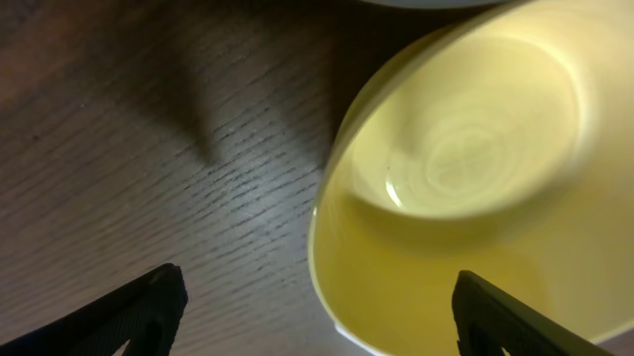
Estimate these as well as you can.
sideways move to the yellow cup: 6.4 cm to the right
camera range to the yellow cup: 12.5 cm
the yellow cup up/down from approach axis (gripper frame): 1.8 cm up
